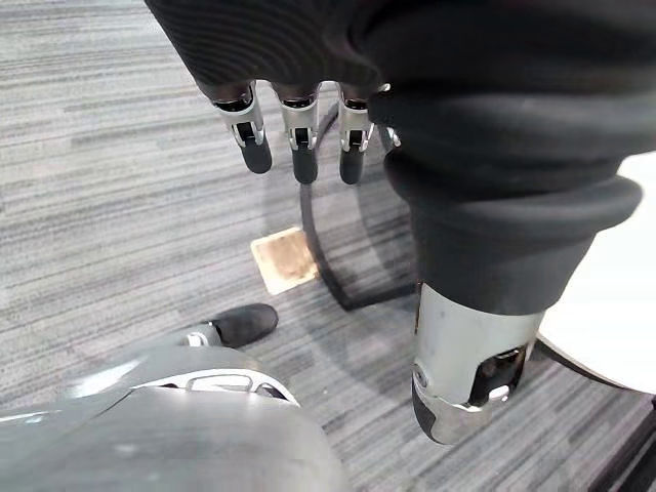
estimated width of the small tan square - 9.1 cm
